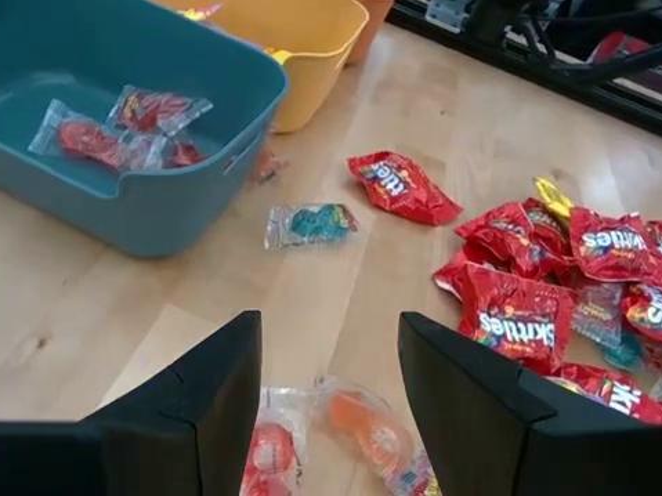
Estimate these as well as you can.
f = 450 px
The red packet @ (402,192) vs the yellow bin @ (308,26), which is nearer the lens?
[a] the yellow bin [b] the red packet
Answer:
b
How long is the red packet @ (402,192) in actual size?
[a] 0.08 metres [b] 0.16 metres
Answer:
a
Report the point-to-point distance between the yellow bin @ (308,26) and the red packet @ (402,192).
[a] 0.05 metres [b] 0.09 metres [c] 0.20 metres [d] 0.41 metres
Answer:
c
